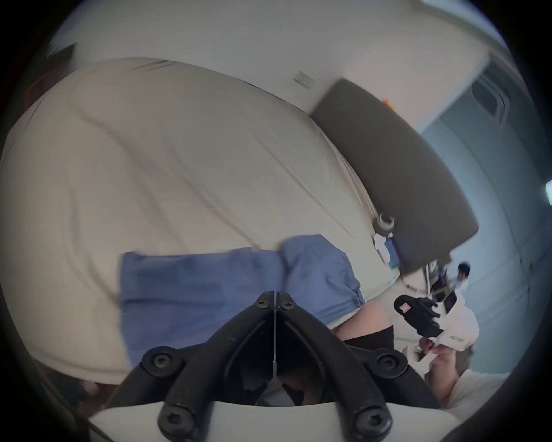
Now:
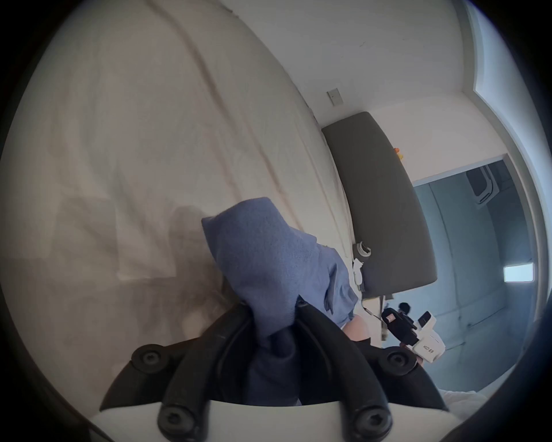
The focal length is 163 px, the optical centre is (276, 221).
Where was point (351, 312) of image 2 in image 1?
[353, 300]
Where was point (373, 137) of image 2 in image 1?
[359, 99]
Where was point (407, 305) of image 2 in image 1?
[466, 264]
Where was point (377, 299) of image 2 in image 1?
[420, 270]
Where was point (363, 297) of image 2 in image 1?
[402, 273]
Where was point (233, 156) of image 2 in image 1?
[153, 202]
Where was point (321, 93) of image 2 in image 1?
[289, 83]
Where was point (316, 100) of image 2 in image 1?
[290, 91]
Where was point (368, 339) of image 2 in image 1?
[389, 328]
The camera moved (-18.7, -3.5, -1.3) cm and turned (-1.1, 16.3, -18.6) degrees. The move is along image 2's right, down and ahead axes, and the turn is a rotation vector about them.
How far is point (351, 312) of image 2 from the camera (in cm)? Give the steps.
Match in image 1: (353, 300)
Lens distortion: too large to triangulate
Depth: about 37.2 cm
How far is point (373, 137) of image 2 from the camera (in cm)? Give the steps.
Match in image 1: (359, 99)
Lens distortion: too large to triangulate
Depth: about 104.5 cm
